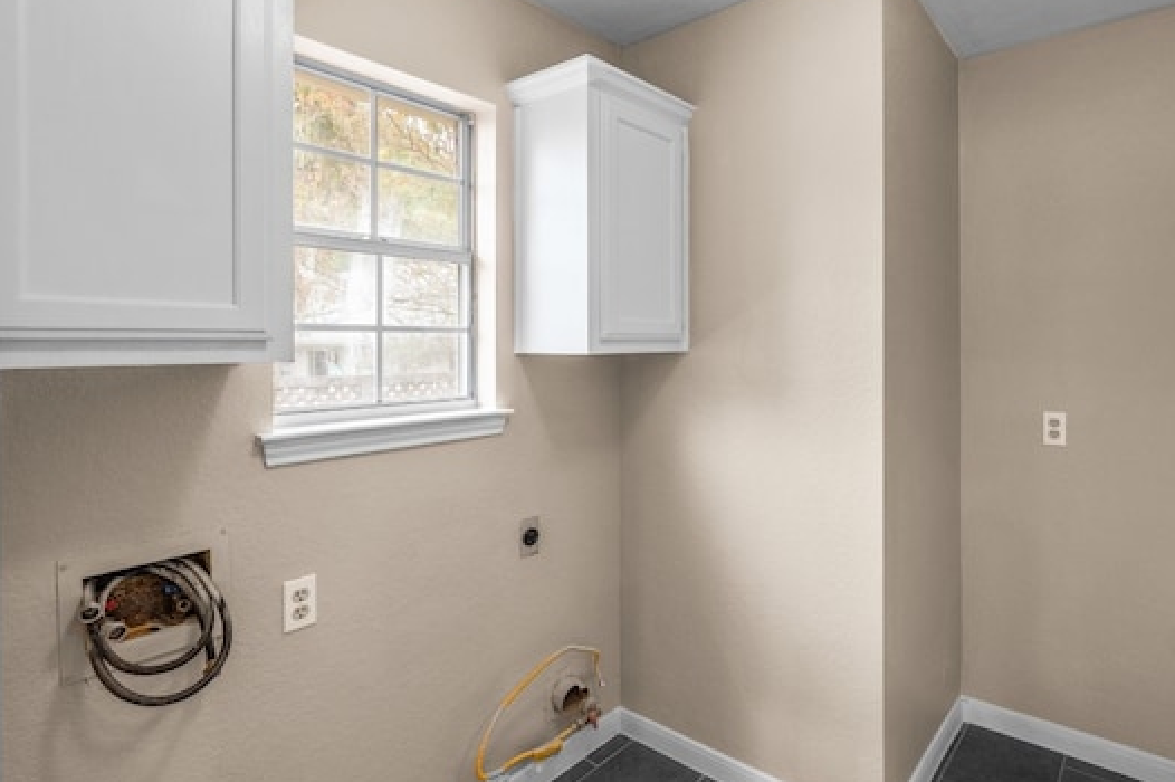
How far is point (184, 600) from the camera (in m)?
1.388
